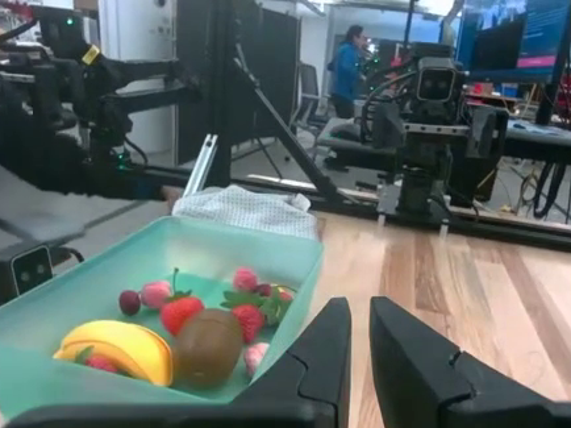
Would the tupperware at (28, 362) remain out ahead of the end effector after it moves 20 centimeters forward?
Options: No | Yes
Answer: No
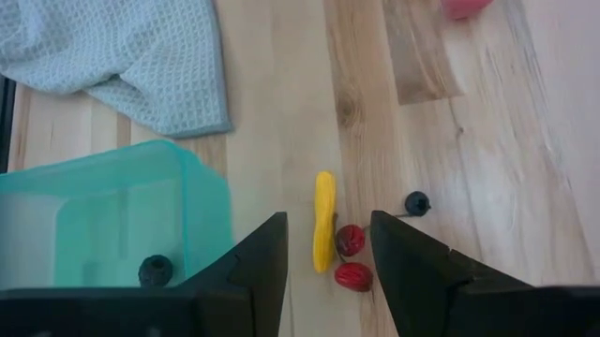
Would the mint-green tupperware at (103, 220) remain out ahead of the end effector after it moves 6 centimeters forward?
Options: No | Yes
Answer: Yes
